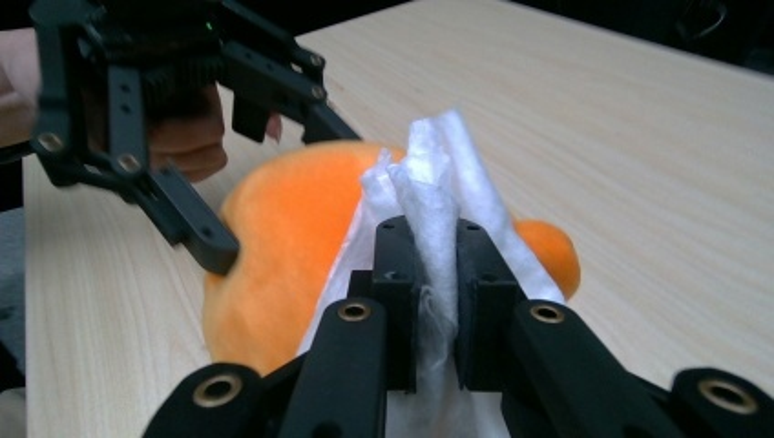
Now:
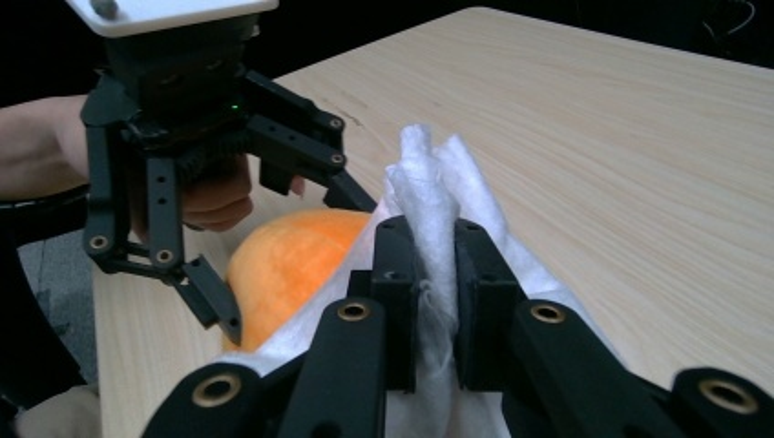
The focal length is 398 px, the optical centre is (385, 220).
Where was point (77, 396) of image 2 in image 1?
[7, 403]
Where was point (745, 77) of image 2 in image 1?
[727, 80]
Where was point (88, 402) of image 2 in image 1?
[19, 408]
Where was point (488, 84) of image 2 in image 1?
[472, 72]
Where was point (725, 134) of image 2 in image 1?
[709, 137]
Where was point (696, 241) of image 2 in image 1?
[682, 249]
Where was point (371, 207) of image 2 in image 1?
moved
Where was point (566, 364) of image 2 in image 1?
on the gripper
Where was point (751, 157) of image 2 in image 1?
[734, 163]
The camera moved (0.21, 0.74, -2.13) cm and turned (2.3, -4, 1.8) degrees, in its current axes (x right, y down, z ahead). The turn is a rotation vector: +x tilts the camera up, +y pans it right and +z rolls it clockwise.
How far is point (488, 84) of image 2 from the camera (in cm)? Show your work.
Match in image 1: (472, 72)
Lens distortion: small
Corrected for the turn = (472, 72) rotated by (-2.3, 4, -1.8) degrees = (496, 84)
Parallax in x = 496 - 488 = 8 px, too small to triangulate
Estimated depth ≈ 43.5 cm
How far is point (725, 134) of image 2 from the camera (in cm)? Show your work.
Match in image 1: (709, 137)
Lens distortion: small
Corrected for the turn = (709, 137) rotated by (-2.3, 4, -1.8) degrees = (752, 138)
Parallax in x = 752 - 725 = 27 px
Pixels from centre = 752 - 385 = 367 px
Depth = (focal length × move right - pixels from centre × move ahead) / parallax = (398 × 0.21 - 367 × (-2.13)) / 27 = (83.58 - (-781.71)) / 27 = 865.29 / 27 = 32.0 cm
